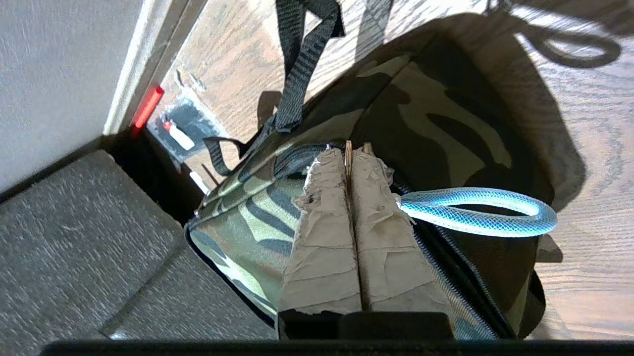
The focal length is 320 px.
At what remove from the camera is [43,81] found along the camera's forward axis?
31.7 centimetres

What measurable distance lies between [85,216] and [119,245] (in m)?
0.07

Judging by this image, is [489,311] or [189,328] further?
[189,328]

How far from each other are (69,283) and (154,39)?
1.401ft

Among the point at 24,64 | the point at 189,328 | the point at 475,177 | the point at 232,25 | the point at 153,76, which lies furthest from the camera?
the point at 189,328

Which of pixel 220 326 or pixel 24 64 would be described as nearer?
pixel 24 64

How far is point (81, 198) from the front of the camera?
55.9 cm

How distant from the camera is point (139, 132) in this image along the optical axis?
0.68m

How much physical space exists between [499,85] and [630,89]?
0.08m

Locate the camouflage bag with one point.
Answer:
(277,217)

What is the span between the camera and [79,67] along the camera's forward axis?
343 millimetres

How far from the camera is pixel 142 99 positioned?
0.55 meters

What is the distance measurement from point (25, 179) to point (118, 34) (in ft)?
1.22

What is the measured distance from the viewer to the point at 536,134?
27.0 centimetres

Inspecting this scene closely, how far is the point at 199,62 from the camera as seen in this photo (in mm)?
460

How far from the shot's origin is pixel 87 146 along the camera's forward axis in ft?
2.00

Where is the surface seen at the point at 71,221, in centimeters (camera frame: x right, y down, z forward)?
(-42.2, 7.1, 54.2)

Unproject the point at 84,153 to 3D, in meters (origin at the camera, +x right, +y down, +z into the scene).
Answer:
(-0.461, -0.053, 0.628)
